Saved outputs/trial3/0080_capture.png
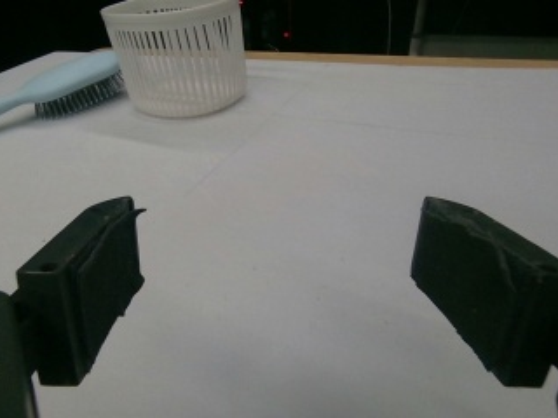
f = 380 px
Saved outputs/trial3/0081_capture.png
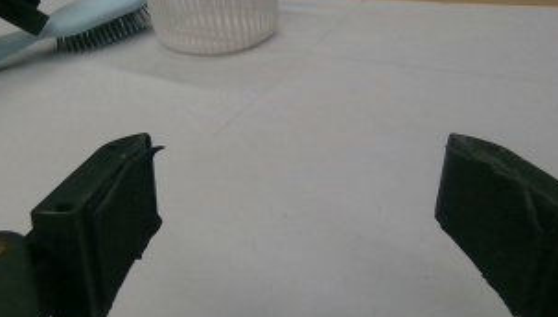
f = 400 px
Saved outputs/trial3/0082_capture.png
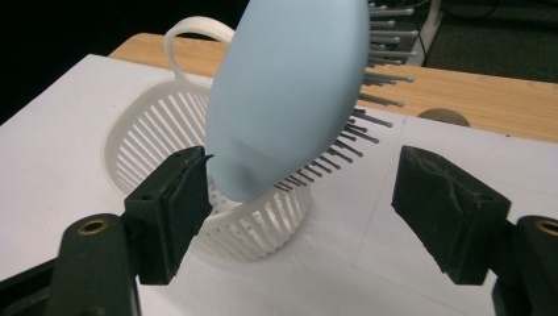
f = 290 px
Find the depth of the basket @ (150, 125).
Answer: 22.7 cm, roughly.
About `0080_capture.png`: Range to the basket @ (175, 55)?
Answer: 31.3 cm, roughly.
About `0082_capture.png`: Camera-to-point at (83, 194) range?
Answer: That's 29.4 cm.
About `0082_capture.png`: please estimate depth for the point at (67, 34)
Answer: 99.0 cm.
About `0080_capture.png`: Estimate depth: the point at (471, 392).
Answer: About 14.4 cm from the camera.
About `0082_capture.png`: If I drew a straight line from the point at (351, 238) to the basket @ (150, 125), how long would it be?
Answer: Roughly 17.8 cm.
